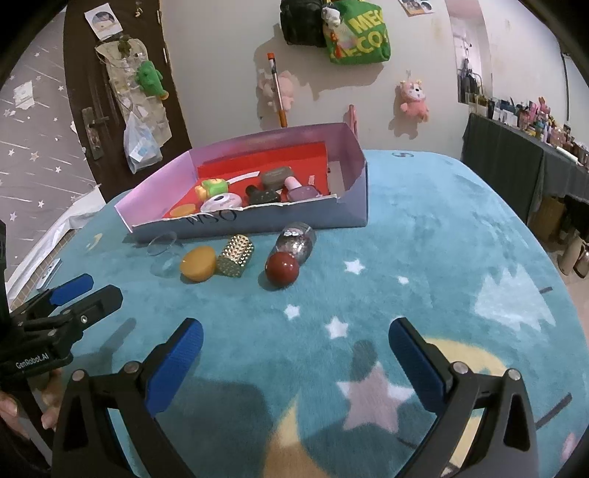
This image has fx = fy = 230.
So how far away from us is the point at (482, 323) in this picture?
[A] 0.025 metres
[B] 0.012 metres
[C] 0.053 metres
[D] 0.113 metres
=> D
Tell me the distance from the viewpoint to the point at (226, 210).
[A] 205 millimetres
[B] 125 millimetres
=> A
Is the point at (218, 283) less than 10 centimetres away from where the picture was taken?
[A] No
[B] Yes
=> A
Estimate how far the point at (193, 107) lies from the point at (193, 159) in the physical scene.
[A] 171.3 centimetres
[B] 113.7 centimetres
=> B
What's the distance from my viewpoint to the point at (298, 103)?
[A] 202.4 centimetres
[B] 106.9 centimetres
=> B
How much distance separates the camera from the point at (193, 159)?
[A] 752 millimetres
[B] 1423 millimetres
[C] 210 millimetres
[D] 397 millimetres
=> D
